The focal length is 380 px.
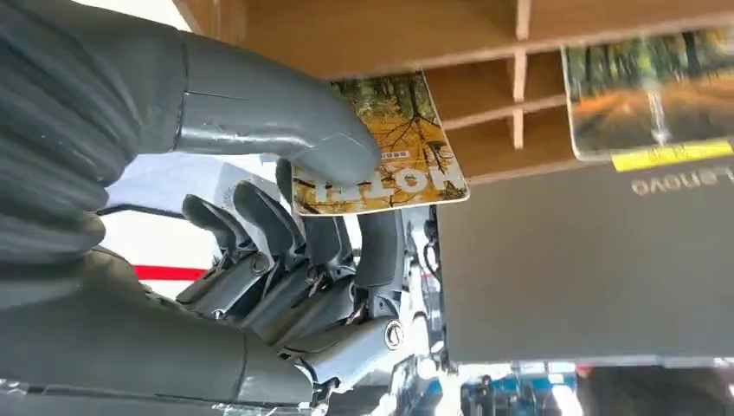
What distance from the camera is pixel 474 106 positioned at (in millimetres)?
163

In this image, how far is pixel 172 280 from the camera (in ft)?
3.775

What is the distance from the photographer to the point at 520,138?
0.170 meters

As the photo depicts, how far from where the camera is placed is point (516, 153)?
0.573ft
